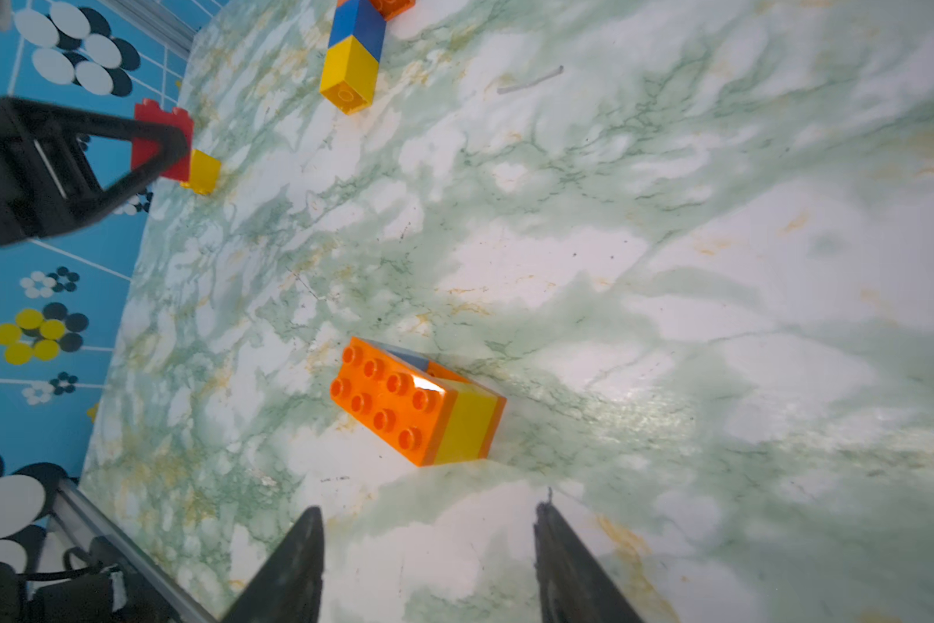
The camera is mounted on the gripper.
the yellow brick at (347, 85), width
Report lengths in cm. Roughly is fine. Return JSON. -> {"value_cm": 4}
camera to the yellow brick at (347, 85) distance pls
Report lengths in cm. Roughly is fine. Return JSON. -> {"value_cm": 31}
